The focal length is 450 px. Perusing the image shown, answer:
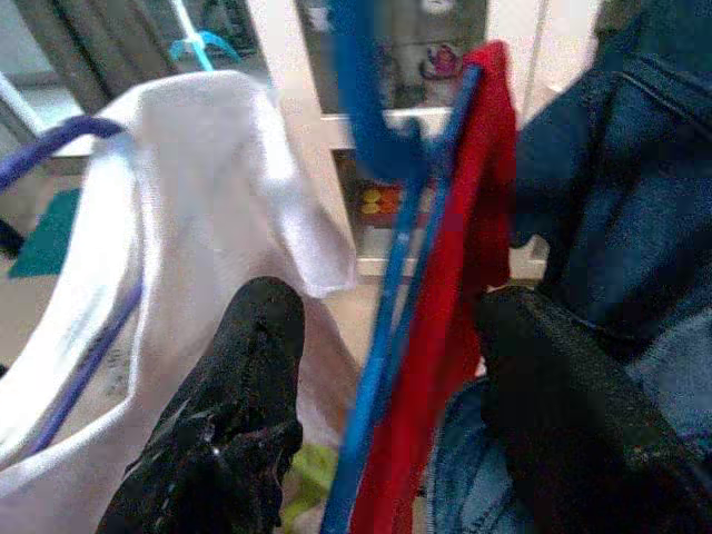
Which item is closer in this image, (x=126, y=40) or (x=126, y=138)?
(x=126, y=138)

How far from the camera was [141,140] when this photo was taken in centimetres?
23.0

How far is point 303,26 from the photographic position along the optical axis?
0.597 m

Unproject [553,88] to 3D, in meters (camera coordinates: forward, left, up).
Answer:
(0.581, -0.259, 0.224)

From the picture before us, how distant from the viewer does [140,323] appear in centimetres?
22.6

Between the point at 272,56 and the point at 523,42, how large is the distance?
0.329m

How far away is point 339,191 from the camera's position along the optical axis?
0.840 m

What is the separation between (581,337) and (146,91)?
262 mm

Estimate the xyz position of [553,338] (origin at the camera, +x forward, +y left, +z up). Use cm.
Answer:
(7.6, -3.4, -1.3)

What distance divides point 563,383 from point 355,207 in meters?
0.937

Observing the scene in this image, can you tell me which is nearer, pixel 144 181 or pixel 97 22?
pixel 144 181

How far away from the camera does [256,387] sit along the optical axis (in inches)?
2.82

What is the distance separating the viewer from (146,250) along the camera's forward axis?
0.240 meters

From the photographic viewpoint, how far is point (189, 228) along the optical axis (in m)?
0.283

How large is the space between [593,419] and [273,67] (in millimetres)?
658

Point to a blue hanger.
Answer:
(388,280)

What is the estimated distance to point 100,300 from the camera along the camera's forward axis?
8.09 inches

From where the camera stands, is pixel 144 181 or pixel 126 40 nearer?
pixel 144 181
